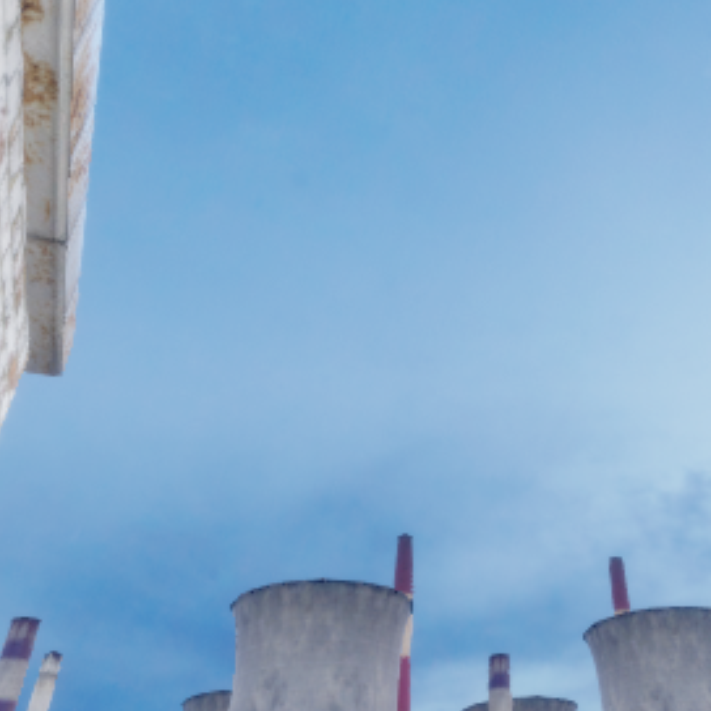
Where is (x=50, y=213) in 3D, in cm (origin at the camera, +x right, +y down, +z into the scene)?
(-227, -123, 710)

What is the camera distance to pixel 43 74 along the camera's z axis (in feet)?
19.2

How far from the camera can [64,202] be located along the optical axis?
22.9 ft

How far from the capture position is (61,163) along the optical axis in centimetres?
659

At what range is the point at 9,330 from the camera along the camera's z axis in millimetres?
7778

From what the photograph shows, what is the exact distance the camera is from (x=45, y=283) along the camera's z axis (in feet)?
26.0

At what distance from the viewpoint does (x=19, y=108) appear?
6.05 meters

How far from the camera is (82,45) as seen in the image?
5.86 metres

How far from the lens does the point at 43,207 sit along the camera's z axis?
23.1ft

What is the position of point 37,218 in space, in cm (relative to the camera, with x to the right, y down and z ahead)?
(-239, -120, 717)

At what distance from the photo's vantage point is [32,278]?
7.87 metres
